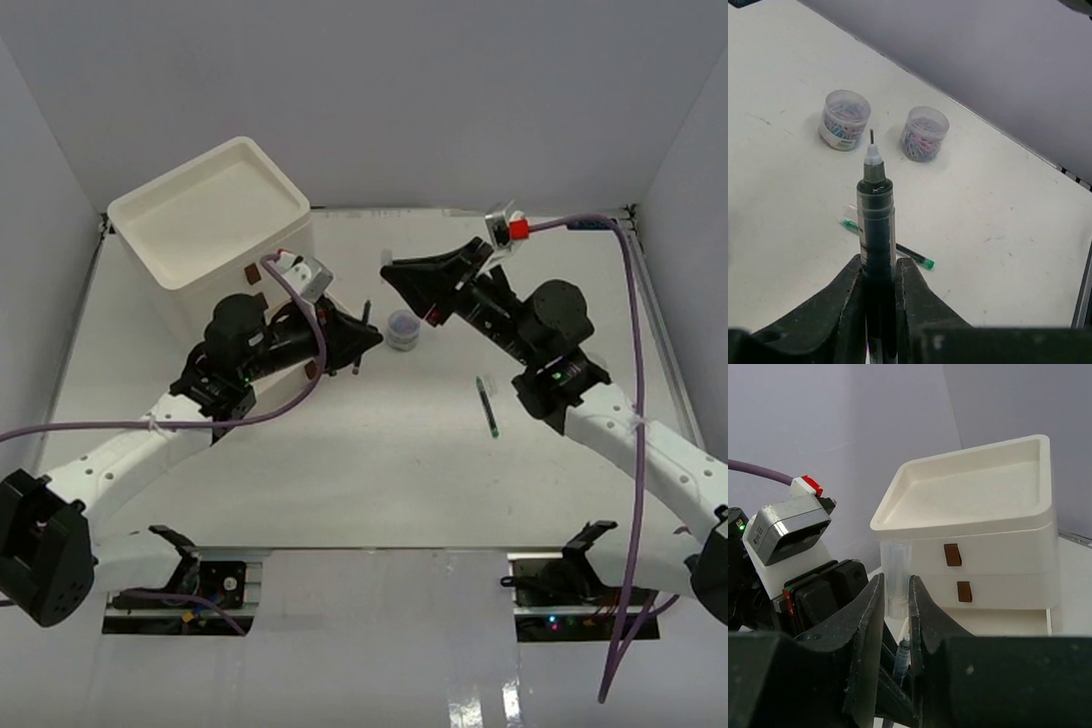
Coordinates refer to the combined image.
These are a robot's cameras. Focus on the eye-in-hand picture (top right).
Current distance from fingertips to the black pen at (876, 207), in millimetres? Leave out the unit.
53
